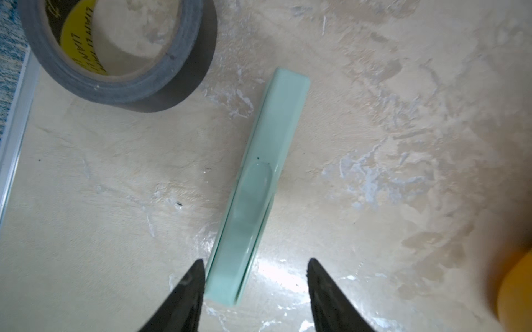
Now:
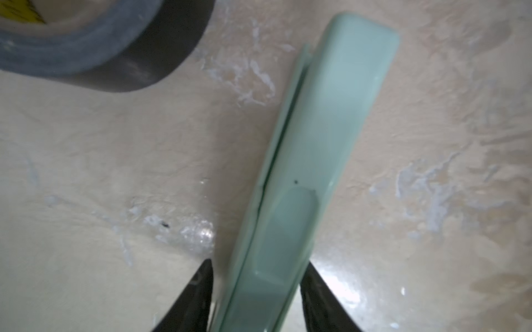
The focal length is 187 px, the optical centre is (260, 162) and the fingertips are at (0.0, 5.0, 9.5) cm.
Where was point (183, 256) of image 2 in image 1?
[192, 227]
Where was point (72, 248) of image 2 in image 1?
[111, 224]
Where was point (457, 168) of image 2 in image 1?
[380, 155]
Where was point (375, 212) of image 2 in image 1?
[328, 189]
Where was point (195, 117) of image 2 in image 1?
[200, 127]
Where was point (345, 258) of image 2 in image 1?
[309, 225]
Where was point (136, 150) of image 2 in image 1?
[160, 150]
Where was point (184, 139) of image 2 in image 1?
[193, 142]
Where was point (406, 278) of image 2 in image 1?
[355, 238]
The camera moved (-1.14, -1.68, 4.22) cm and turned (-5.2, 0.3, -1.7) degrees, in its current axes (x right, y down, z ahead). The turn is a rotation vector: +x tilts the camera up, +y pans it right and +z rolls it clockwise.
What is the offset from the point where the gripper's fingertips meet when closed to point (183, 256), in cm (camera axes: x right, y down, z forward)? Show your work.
Match in image 1: (192, 227)
Lens distortion: small
Corrected for the turn = (192, 227) rotated by (5.2, -0.3, 1.7) degrees = (191, 207)
Disparity in y = 207 - 256 = -49 px
Pixels from centre = 207 - 162 = 45 px
Depth = (focal length × move down - pixels from centre × move ahead) / disparity = (187 × (-1.68) - 45 × 4.22) / (-49) = (-314.16 - 189.9) / (-49) = -504.06 / (-49) = 10.3 cm
Right of the camera ≈ -4.3 cm
Down from the camera ≈ 4.9 cm
From the fingertips = (right, down, depth) - fingertips = (-4.3, 4.9, 10.3) - (0.0, 5.0, 9.5) = (-4.3, -0.1, 0.8) cm
Between the fingers? maybe
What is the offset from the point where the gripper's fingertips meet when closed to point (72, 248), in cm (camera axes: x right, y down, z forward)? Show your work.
Match in image 1: (111, 224)
Lens distortion: small
Corrected for the turn = (111, 224) rotated by (5.2, -0.3, 1.7) degrees = (112, 202)
Disparity in y = 202 - 248 = -46 px
Pixels from centre = 202 - 162 = 40 px
Depth = (focal length × move down - pixels from centre × move ahead) / disparity = (187 × (-1.68) - 40 × 4.22) / (-46) = (-314.16 - 168.8) / (-46) = -482.96 / (-46) = 10.5 cm
Right of the camera ≈ -10.6 cm
Down from the camera ≈ 4.6 cm
From the fingertips = (right, down, depth) - fingertips = (-10.6, 4.6, 10.5) - (0.0, 5.0, 9.5) = (-10.6, -0.4, 1.0) cm
Between the fingers? no
